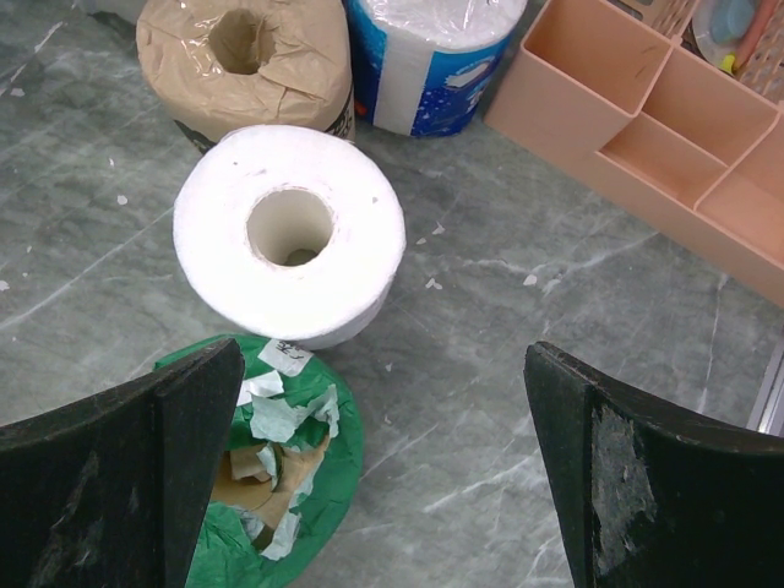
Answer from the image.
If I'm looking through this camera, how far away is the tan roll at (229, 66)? Depth: 10.1 inches.
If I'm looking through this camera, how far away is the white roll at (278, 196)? Depth: 9.3 inches.
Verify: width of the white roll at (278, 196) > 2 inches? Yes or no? yes
